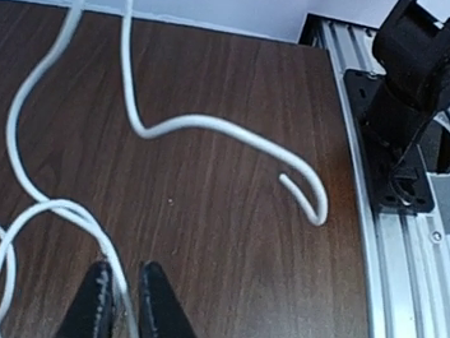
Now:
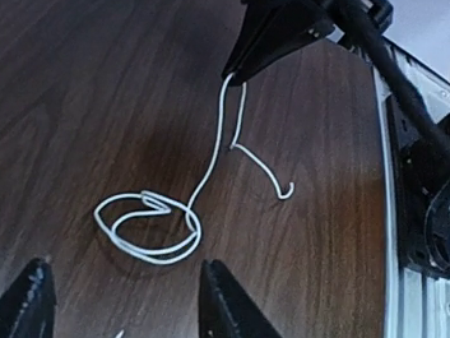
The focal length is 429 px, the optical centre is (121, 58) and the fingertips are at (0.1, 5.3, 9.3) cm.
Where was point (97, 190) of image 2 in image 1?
[97, 213]
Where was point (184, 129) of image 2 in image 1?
[157, 155]
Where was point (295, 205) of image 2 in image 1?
[260, 186]
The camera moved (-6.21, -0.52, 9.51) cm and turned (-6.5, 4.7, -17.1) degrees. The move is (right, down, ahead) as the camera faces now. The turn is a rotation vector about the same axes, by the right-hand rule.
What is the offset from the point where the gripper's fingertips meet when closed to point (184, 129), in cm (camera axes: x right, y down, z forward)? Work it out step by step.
Same point in image 1: (157, 155)
Lens distortion: small
Without the rotation = (157, 155) rotated by (6.5, -4.7, 17.1) degrees = (100, 106)
Shift in x = 100 - 184 = -84 px
Pixels from centre = 100 - 121 = -21 px
Depth = (focal length * move right - pixels from centre * move ahead) / shift = (429 * (-6.21) - (-21) * 9.51) / (-84) = (-2664.09 - (-199.71)) / (-84) = -2464.38 / (-84) = 29.3 cm
Right of the camera = (x - centre x) * depth / focal length = (184 - 121) * 29.3 / 429 = 4.3 cm
Down from the camera = (y - centre y) * depth / focal length = (129 - 58) * 29.3 / 429 = 4.8 cm
Offset = (right, down, depth) - fingertips = (4.3, 4.8, 29.3) - (0.1, 5.3, 9.3) = (4.2, -0.5, 20.0) cm
Between the fingers? no
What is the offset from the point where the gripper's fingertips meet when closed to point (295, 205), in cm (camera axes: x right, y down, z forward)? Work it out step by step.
Same point in image 1: (260, 186)
Lens distortion: too large to triangulate
Depth by eye ~ 27.2 cm
Right of the camera ~ 12.1 cm
Down from the camera ~ 10.3 cm
Offset = (right, down, depth) - fingertips = (12.1, 10.3, 27.2) - (0.1, 5.3, 9.3) = (12.0, 5.0, 17.9) cm
Between the fingers? no
